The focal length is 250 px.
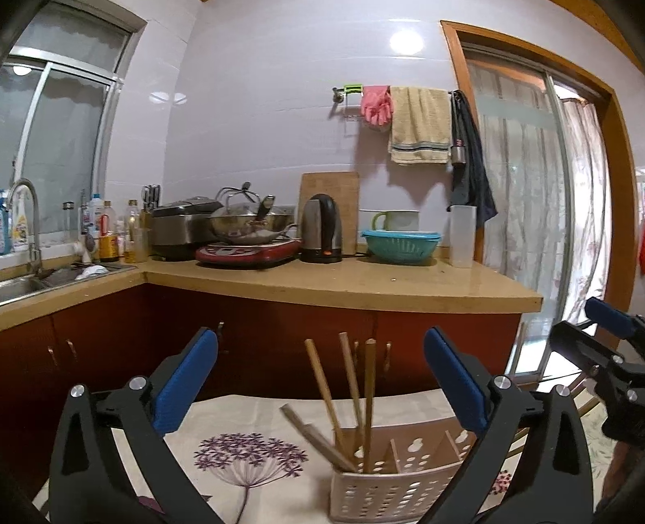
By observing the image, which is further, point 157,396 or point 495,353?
point 495,353

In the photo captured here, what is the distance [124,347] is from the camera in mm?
577

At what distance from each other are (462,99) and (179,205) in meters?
1.245

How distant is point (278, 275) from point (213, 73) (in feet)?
4.594

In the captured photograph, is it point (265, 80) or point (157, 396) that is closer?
point (157, 396)

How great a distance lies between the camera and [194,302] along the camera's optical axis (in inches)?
25.61

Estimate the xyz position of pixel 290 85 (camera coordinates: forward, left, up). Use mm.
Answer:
(1031, 159, 891)

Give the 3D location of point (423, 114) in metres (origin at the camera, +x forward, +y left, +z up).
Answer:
(0.838, -0.412, 0.600)

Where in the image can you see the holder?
(386, 489)

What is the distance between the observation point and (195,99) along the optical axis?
1.170 meters

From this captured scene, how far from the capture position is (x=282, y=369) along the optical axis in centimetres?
61.2

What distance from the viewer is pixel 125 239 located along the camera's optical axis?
822 millimetres

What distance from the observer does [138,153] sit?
1075 millimetres

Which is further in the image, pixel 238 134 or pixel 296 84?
pixel 238 134

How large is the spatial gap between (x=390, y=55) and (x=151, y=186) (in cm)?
131.3

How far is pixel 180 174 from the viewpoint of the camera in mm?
1258

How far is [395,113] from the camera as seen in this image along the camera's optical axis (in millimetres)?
863

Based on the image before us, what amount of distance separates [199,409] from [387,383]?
1.421ft
